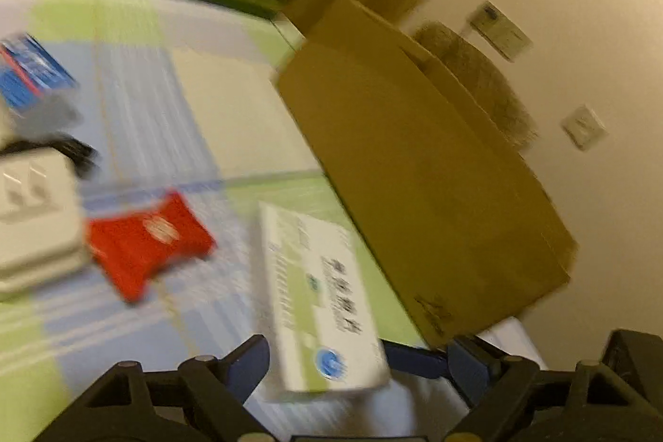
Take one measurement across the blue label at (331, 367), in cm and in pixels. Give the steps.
Real size: about 1.6 cm
Opposite edges: (331, 349), (331, 379)
Size in the image = 379 - 349 = 30 px
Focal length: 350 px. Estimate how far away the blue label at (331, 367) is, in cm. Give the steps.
Distance = focal length * real size / size in the image = 350 * 1.6 / 30 = 18.7 cm
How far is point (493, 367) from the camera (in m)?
0.10
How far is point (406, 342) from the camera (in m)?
0.27
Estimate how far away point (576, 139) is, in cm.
73.6
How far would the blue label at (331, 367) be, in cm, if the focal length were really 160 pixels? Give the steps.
Distance = focal length * real size / size in the image = 160 * 1.6 / 30 = 8.5 cm
